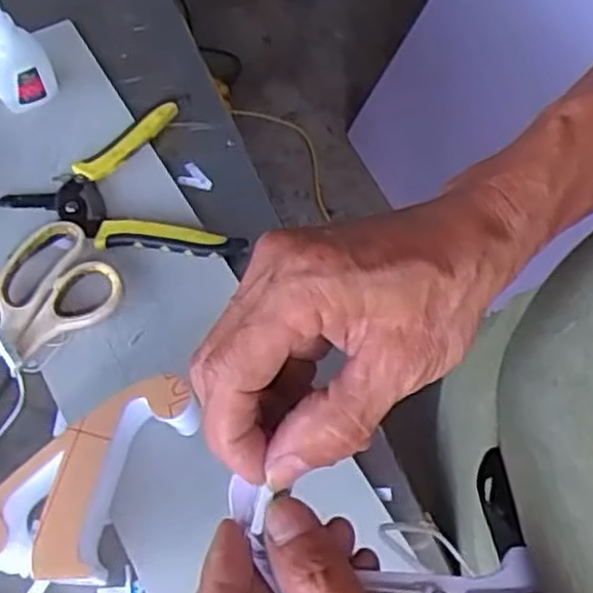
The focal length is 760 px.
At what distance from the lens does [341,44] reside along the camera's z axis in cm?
160.9

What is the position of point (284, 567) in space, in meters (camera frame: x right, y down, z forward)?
(-0.004, 0.088, 0.252)

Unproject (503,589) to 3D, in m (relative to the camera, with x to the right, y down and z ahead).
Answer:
(0.074, 0.105, 0.281)

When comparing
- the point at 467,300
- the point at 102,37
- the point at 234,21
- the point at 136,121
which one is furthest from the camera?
the point at 234,21

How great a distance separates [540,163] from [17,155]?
15.71 inches

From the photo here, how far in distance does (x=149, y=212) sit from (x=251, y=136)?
3.196 feet

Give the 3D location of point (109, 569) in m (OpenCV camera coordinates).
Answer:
(-0.105, 0.153, 0.433)

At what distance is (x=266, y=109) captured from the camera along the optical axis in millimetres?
1518

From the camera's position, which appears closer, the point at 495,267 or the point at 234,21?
the point at 495,267

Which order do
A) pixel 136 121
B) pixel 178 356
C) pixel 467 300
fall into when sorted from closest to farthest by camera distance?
pixel 467 300 < pixel 178 356 < pixel 136 121

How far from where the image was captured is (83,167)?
21.00 inches

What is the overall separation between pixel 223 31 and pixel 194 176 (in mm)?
1086

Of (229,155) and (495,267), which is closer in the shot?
(495,267)

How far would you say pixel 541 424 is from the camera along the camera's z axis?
0.286 m

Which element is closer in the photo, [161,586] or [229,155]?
[161,586]

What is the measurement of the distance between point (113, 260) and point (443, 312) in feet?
0.994

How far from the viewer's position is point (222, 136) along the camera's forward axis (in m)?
0.576

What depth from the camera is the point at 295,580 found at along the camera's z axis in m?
0.248

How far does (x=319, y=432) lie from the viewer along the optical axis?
0.859 ft

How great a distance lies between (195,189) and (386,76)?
0.908m

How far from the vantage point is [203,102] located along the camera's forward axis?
0.575 m

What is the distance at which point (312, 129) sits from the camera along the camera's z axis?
149.6 cm

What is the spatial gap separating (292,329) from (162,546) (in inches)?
9.38
